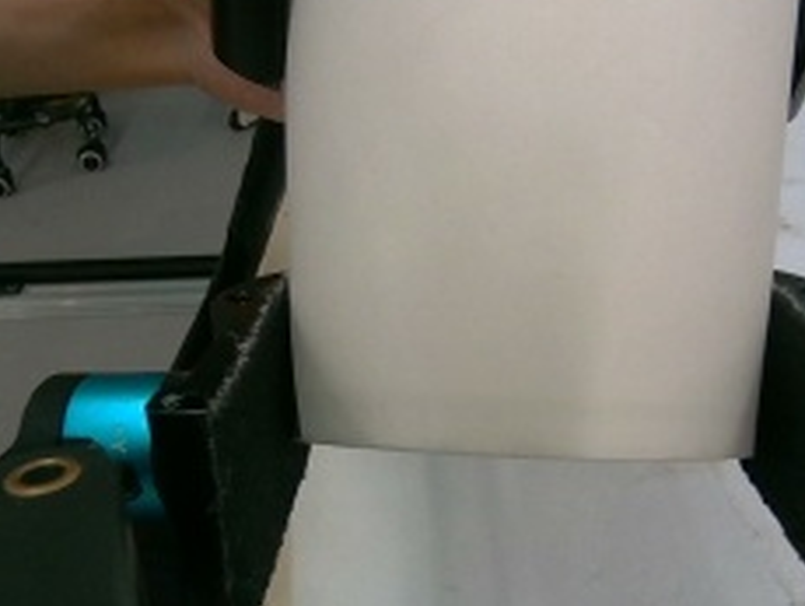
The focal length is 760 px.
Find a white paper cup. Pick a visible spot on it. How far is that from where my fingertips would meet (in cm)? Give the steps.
Where the fingertips would meet: at (518, 411), depth ~ 11.2 cm
White paper cup: at (537, 92), depth ~ 8.0 cm
Ahead = object depth - fingertip depth = 8.0 - 11.2 = -3.2 cm
Right of the fingertips ~ -0.1 cm
Down from the fingertips ~ -3.5 cm
Total distance = sqrt(ahead**2 + right**2 + down**2) = sqrt((-3.2)**2 + (-0.1)**2 + (-3.5)**2) = 4.7 cm
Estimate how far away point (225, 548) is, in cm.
7.8
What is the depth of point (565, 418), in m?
0.086
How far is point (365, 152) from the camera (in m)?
0.086
